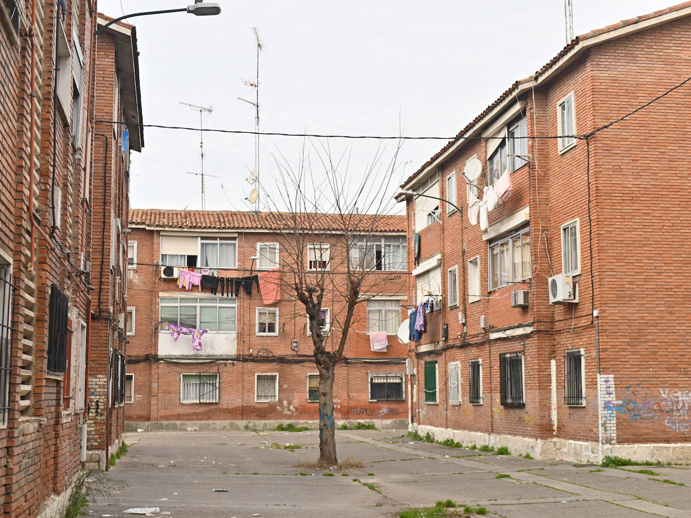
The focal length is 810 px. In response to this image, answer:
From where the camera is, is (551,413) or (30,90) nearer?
(30,90)

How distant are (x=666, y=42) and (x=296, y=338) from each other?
24367mm

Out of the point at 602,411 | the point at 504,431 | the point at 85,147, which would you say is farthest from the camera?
the point at 504,431

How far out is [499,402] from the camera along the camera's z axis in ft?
75.4

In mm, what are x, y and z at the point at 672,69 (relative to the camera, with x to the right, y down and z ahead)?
(7513, -4342, 18665)

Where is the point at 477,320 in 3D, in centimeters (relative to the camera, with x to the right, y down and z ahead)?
(406, 189, 2494)

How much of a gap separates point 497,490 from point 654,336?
18.5 feet

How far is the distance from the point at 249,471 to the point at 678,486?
9349 millimetres

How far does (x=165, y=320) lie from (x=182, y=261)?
9.69 feet

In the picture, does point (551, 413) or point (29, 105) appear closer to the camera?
point (29, 105)

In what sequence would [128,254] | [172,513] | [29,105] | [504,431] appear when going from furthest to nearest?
[128,254] > [504,431] > [172,513] > [29,105]

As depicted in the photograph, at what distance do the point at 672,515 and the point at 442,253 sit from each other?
17.8m

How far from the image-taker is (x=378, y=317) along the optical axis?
132 feet

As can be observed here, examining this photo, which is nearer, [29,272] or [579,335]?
[29,272]

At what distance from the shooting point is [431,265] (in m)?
29.4

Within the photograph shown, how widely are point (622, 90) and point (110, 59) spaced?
462 inches

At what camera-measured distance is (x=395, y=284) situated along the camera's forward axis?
4089cm

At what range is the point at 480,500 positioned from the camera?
1323cm

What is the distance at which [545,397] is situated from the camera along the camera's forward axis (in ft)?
65.8

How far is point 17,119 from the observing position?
7.64 metres

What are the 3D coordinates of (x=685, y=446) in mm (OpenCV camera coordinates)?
(7099, 3918, 16990)

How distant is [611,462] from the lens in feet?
55.3

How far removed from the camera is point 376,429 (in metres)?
38.2
